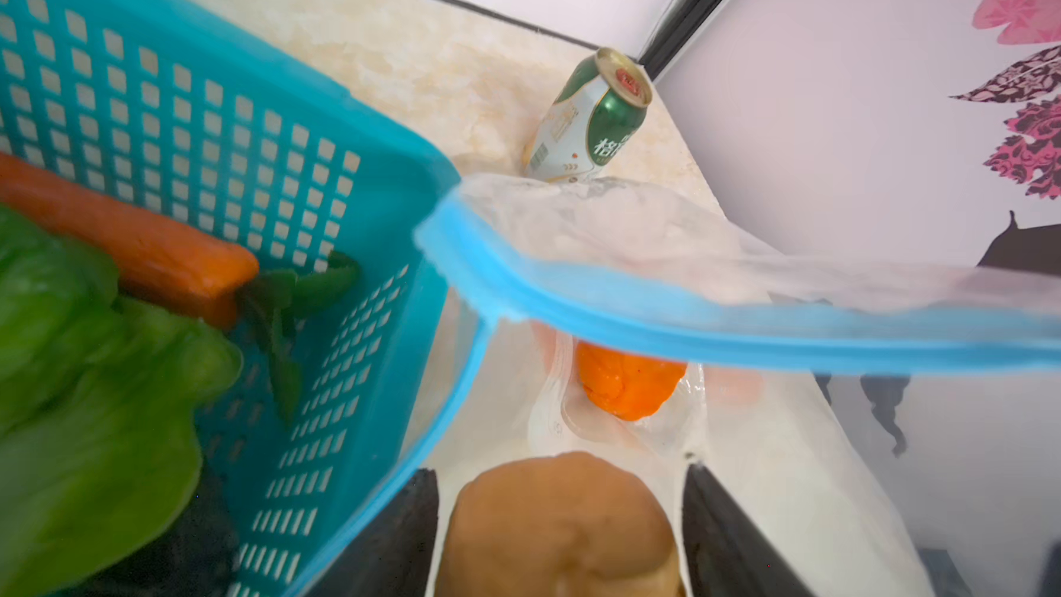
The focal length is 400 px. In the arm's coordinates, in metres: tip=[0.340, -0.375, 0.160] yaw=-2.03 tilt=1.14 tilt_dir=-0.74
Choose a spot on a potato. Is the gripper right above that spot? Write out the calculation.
Potato: pixel (565, 541)
Where the gripper would land: (551, 495)
Offset right in the picture: about -0.002 m
Offset up in the picture: about -0.009 m
Picture right, in the arm's axes = (cos(yaw), sin(yaw)) = (cos(-2.03), sin(-2.03)) = (-0.443, -0.896)
Picture up, in the arm's axes = (-sin(yaw), cos(yaw)) = (0.896, -0.443)
Move = offset right * picture right + offset up * picture up = -0.002 * (-0.443, -0.896) + (-0.009) * (0.896, -0.443) = (-0.007, 0.006) m
Goal = tip + move = (0.340, -0.375) + (-0.007, 0.006) = (0.333, -0.369) m
Length of the move = sqrt((-0.007)^2 + 0.006^2) = 0.009 m
Lined up (within 0.02 m)? 0.009 < 0.02, so yes
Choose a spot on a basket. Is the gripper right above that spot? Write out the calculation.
Basket: pixel (227, 130)
Where the gripper would land: (551, 495)
Offset right in the picture: about -0.114 m
Offset up in the picture: about 0.127 m
Picture right, in the arm's axes = (cos(yaw), sin(yaw)) = (cos(-2.03), sin(-2.03)) = (-0.443, -0.896)
Picture up, in the arm's axes = (-sin(yaw), cos(yaw)) = (0.896, -0.443)
Move = offset right * picture right + offset up * picture up = -0.114 * (-0.443, -0.896) + 0.127 * (0.896, -0.443) = (0.164, 0.046) m
Goal = tip + move = (0.340, -0.375) + (0.164, 0.046) = (0.504, -0.329) m
Length of the move = sqrt(0.164^2 + 0.046^2) = 0.170 m
Lined up (within 0.02 m)? 0.170 >= 0.02, so no
